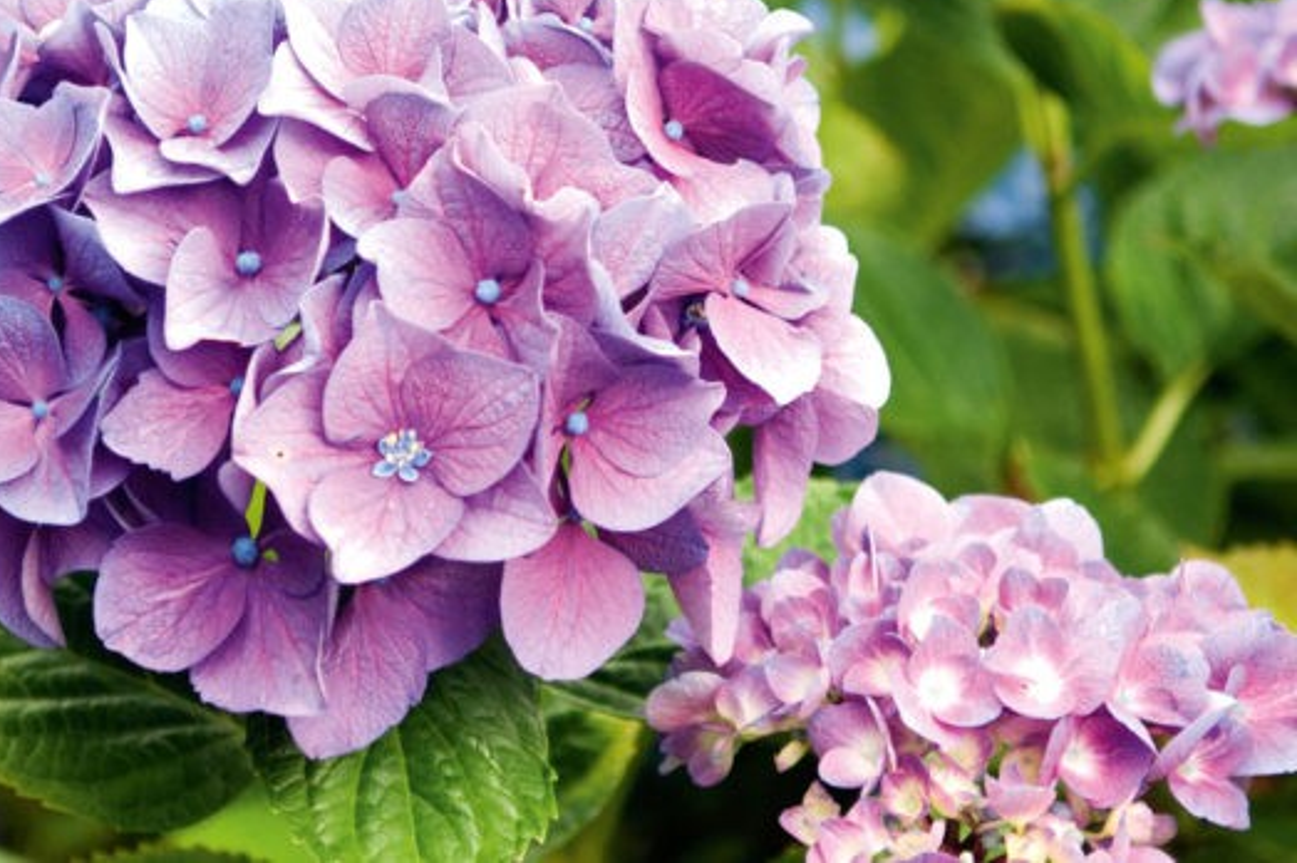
Q: Tell me how wide the pink petal at (571, 606) is.
A: 2.1 cm.
Q: How much distance separates the camera from the pink petal at (571, 606)?
A: 47.8 cm.
